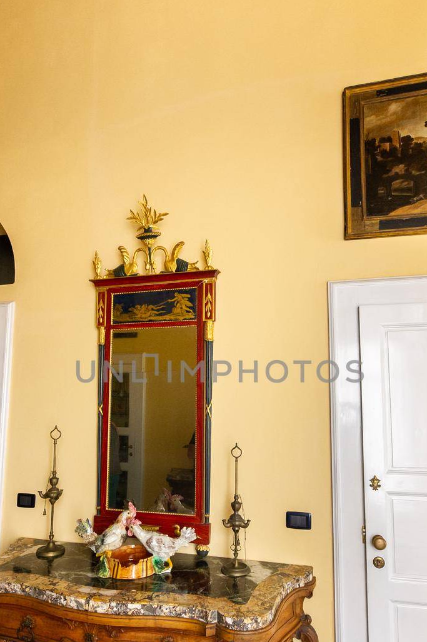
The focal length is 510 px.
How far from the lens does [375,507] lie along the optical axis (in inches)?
88.5

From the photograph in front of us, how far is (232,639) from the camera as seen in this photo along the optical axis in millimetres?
1721

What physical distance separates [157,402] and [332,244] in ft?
4.01

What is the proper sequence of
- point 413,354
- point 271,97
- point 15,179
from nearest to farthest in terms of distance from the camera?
point 413,354
point 271,97
point 15,179

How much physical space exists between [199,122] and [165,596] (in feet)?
8.05

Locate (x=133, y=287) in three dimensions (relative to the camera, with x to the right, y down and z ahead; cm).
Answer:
(-45, -18, 288)

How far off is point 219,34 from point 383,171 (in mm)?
1304

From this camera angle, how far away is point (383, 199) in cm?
254

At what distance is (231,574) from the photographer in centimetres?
215

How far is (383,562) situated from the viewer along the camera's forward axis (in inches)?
85.9

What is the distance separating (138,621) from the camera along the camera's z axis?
73.0 inches

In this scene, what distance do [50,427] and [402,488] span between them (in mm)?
1966

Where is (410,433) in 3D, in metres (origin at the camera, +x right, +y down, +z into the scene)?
(0.90, 0.52, 2.27)

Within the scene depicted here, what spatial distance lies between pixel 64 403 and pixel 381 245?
6.40ft

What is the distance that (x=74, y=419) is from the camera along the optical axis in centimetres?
290

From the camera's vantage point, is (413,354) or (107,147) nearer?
(413,354)

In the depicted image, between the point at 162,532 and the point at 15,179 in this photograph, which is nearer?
the point at 162,532

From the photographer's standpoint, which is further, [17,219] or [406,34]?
[17,219]

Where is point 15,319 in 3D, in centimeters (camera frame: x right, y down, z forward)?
(-123, 0, 319)

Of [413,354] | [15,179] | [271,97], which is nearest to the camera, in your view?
[413,354]

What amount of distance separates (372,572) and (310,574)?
282mm

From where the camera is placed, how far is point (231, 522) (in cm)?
227

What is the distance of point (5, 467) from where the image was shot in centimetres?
301
